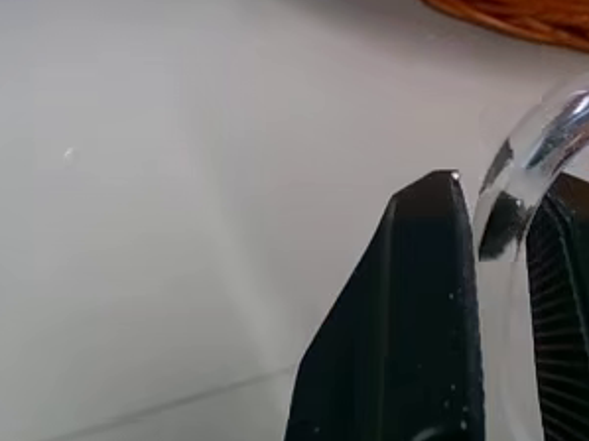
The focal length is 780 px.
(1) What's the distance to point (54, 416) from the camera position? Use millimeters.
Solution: 159 mm
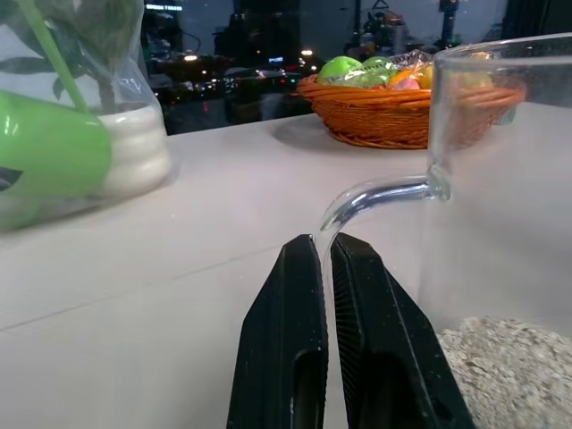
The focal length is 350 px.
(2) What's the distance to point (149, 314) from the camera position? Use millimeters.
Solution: 183 mm
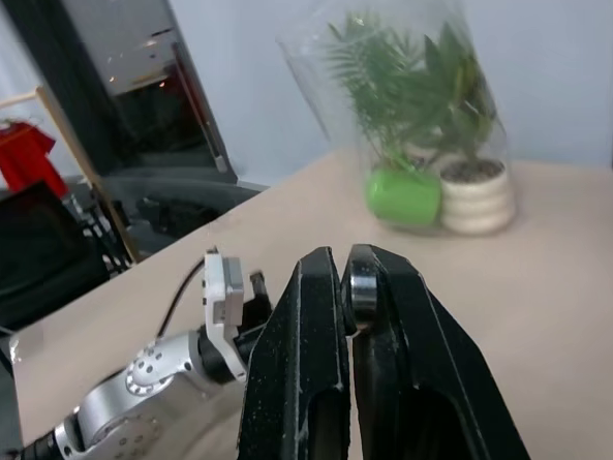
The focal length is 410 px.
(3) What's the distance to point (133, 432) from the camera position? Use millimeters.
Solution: 303 mm
